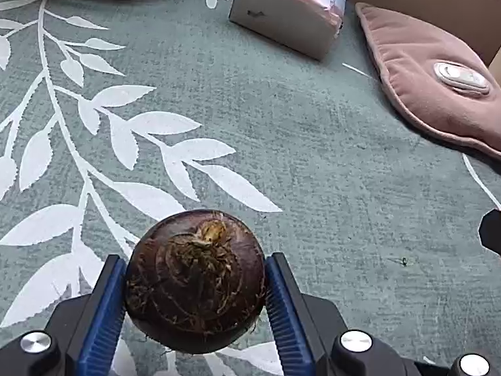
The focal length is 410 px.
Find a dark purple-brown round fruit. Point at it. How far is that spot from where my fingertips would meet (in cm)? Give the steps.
Where the fingertips would meet: pixel (194, 266), depth ≈ 13.1 cm
Dark purple-brown round fruit: pixel (197, 268), depth ≈ 10.6 cm
Ahead = object depth - fingertip depth = 10.6 - 13.1 = -2.5 cm
Right of the fingertips ≈ 0.1 cm
Down from the fingertips ≈ -0.6 cm
Total distance = √(ahead² + right² + down²) = √((-2.5)² + 0.1² + (-0.6)²) = 2.6 cm
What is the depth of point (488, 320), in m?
0.170
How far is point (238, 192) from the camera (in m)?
0.197
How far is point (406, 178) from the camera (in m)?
0.240
